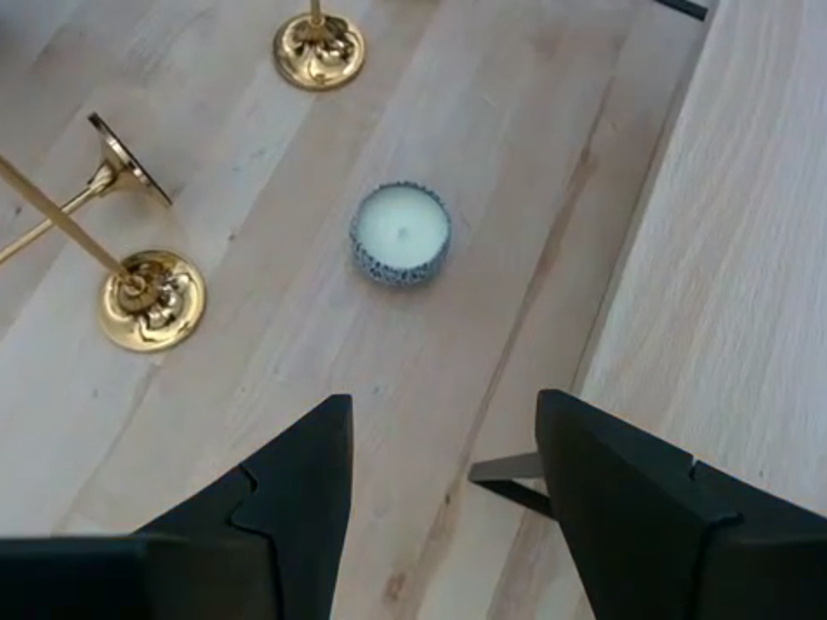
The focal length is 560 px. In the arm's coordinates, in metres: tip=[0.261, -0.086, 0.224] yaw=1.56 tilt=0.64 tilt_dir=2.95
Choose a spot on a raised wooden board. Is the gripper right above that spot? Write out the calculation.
Raised wooden board: at (801, 256)
Going straight down, the gripper lands at: (354, 452)
Error right in the image ≈ 0.169 m
Error up in the image ≈ 0.072 m
Image right, in the arm's axes = (cos(yaw), sin(yaw)) = (cos(1.56), sin(1.56)) = (0.011, 1.000)
Image up, in the arm's axes = (-sin(yaw), cos(yaw)) = (-1.000, 0.011)
Move = error right × image right + error up × image up = 0.169 × (0.011, 1.000) + 0.072 × (-1.000, 0.011) = (-0.070, 0.170) m
Goal = tip + move = (0.261, -0.086) + (-0.070, 0.170) = (0.191, 0.084) m
Distance to move = √((-0.070)² + 0.170²) = 0.184 m
Lined up (within 0.02 m)? 0.184 ≥ 0.02, so no
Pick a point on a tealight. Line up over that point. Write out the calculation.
Tealight: at (398, 230)
Going straight down, the gripper lands at: (354, 452)
Error right in the image ≈ 0.023 m
Error up in the image ≈ 0.131 m
Image right, in the arm's axes = (cos(yaw), sin(yaw)) = (cos(1.56), sin(1.56)) = (0.011, 1.000)
Image up, in the arm's axes = (-sin(yaw), cos(yaw)) = (-1.000, 0.011)
Move = error right × image right + error up × image up = 0.023 × (0.011, 1.000) + 0.131 × (-1.000, 0.011) = (-0.131, 0.024) m
Goal = tip + move = (0.261, -0.086) + (-0.131, 0.024) = (0.130, -0.062) m
Distance to move = √((-0.131)² + 0.024²) = 0.133 m
Lined up before moving (within 0.02 m)? 0.133 ≥ 0.02, so no
